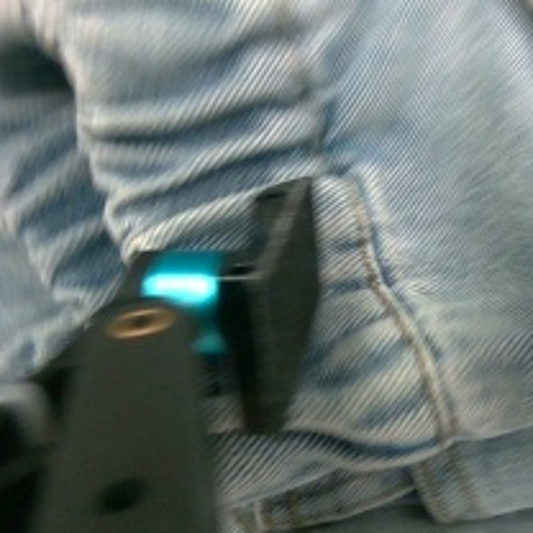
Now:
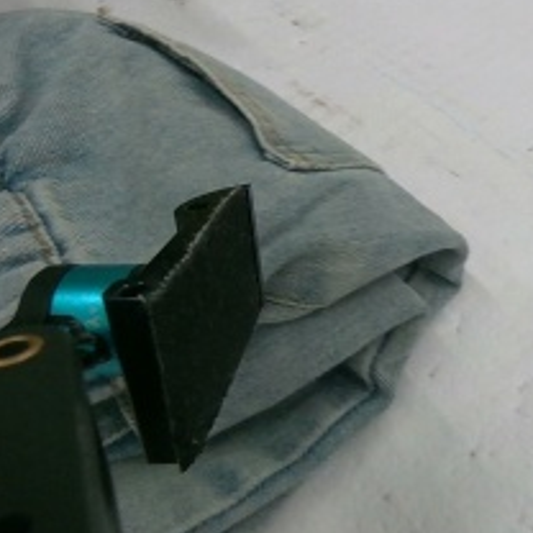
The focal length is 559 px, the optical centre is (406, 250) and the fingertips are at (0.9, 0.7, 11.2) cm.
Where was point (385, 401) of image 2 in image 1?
out of view
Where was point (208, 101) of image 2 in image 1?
out of view
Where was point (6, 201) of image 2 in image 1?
[343, 201]
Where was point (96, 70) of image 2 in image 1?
[432, 16]
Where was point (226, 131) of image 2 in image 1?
out of view
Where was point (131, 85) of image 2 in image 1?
[472, 44]
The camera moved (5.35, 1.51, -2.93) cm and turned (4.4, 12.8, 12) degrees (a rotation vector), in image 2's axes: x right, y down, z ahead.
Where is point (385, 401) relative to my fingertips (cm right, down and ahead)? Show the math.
In image 1: out of view, so can't triangulate
Depth by eye ≈ 16.3 cm
Right of the camera = (x − centre x) × depth / focal length = (385 − 406) × 16.3 / 559 = -0.6 cm
Down from the camera = (y − centre y) × depth / focal length = (401 − 250) × 16.3 / 559 = 4.4 cm
Offset = (right, down, depth) − fingertips = (-0.6, 4.4, 16.3) − (0.9, 0.7, 11.2) = (-1.5, 3.7, 5.1) cm
Is that point where the fingertips would close? no
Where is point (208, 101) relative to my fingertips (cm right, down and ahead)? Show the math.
In image 1: out of view, so can't triangulate
Depth by eye ≈ 16.9 cm
Right of the camera = (x − centre x) × depth / focal length = (208 − 406) × 16.9 / 559 = -6.0 cm
Down from the camera = (y − centre y) × depth / focal length = (101 − 250) × 16.9 / 559 = -4.5 cm
Offset = (right, down, depth) − fingertips = (-6.0, -4.5, 16.9) − (0.9, 0.7, 11.2) = (-6.9, -5.2, 5.7) cm
Is that point where the fingertips would close? no
